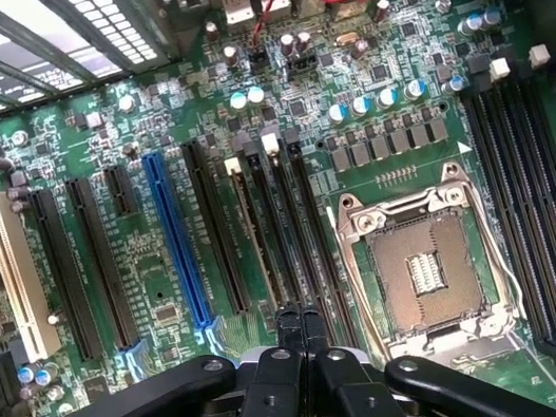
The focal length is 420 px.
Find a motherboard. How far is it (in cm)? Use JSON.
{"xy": [163, 285], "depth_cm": 21.6}
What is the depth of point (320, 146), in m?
0.21
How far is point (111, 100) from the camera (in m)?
0.21
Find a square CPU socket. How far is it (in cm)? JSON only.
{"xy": [425, 275], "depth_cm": 21.4}
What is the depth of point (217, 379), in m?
0.10
